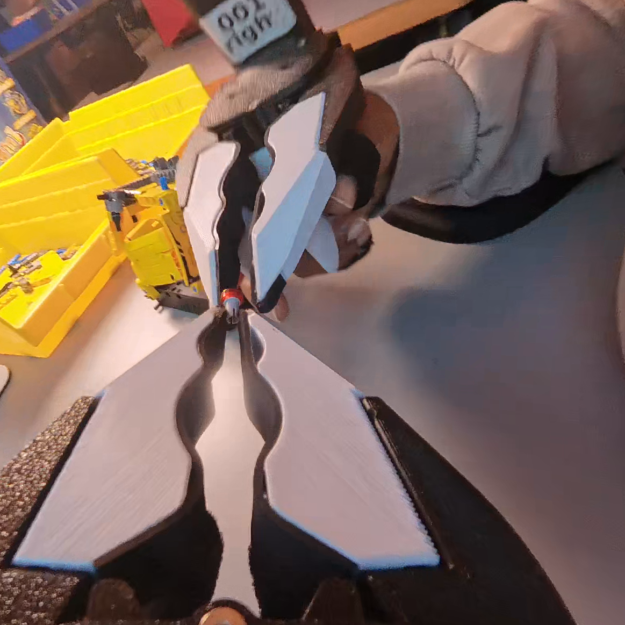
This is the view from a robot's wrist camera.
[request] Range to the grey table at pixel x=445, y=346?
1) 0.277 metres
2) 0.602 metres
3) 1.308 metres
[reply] 1)
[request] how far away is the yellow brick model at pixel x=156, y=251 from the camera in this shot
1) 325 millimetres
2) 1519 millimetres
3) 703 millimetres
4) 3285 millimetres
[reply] 1)
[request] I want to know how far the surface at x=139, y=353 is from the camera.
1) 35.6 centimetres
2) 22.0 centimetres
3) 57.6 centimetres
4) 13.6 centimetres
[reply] 1)
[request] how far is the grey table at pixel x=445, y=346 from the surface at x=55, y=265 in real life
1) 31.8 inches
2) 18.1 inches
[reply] 2)
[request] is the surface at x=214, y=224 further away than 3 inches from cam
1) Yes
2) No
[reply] 1)
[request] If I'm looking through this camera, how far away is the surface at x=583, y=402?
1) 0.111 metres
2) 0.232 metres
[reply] 2)
